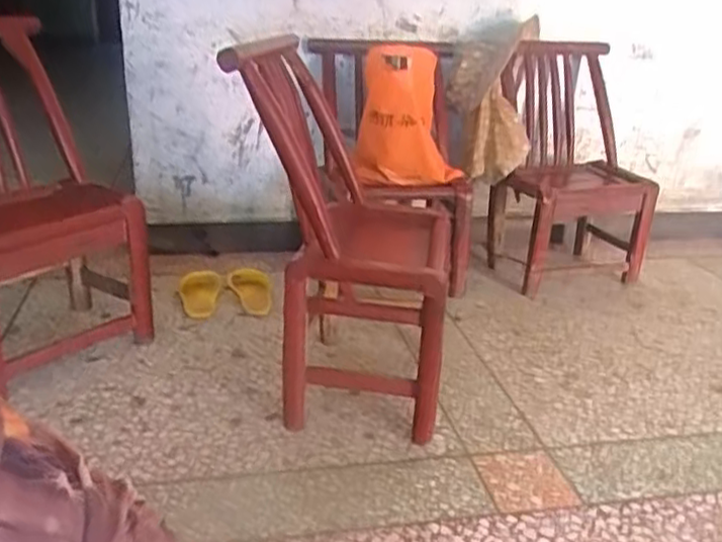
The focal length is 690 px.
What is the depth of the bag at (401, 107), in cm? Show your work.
Endpoints: (407, 44), (407, 185)
Physical size ≈ 35.4 cm
Size in the image = 185 - 44 = 141 px
Distance = focal length * physical size / size in the image = 690 * 35.4 / 141 = 173.2 cm
